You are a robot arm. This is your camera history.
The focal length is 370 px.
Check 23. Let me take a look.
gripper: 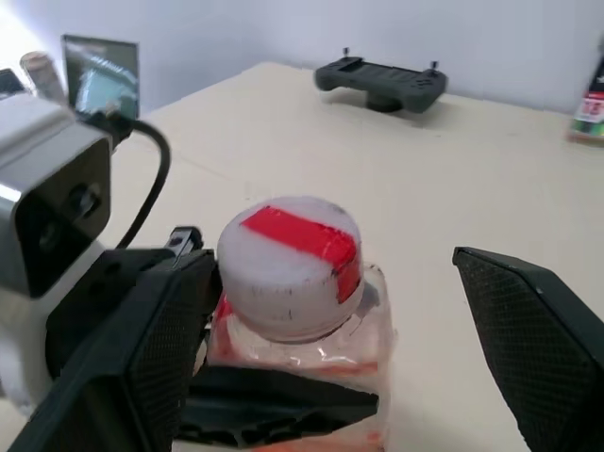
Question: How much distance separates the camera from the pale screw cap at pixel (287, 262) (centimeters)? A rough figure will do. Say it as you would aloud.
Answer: nine centimetres

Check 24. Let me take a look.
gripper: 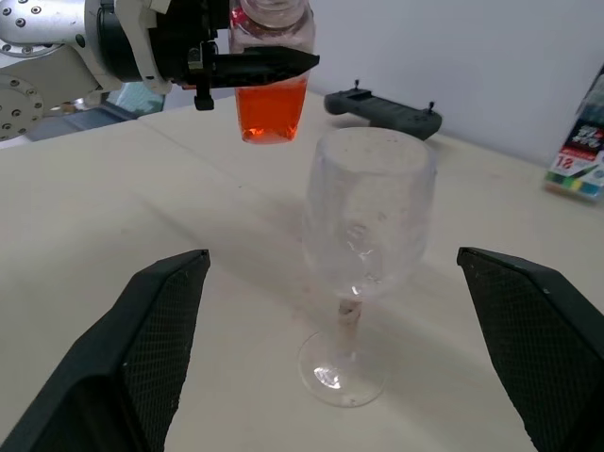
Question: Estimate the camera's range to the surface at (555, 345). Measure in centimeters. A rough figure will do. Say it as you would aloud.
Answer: seven centimetres

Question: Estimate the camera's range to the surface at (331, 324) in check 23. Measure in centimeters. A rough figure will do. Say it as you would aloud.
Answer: ten centimetres

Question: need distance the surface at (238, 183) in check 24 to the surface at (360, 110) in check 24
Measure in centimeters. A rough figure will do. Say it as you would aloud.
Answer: twenty-seven centimetres

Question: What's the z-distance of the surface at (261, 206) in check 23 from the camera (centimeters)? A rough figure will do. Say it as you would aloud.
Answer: ten centimetres

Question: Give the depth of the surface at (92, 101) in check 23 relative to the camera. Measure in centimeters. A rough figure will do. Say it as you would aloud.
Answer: ninety-six centimetres

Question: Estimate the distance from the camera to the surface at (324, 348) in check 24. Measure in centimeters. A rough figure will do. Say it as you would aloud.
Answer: twenty-nine centimetres

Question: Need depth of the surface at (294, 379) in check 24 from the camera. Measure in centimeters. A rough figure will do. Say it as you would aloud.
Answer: twenty-six centimetres

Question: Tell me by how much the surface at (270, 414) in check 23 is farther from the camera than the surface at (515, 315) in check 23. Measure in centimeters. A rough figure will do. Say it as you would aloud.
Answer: three centimetres

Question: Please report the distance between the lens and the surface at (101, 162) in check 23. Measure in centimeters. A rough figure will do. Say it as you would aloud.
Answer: eleven centimetres

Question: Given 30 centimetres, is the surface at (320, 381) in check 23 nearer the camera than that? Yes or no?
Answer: yes

